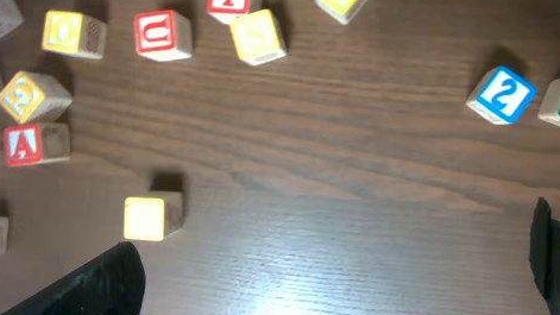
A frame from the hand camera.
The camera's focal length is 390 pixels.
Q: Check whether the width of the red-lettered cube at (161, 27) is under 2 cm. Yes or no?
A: No
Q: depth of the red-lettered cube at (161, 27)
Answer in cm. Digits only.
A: 28.2
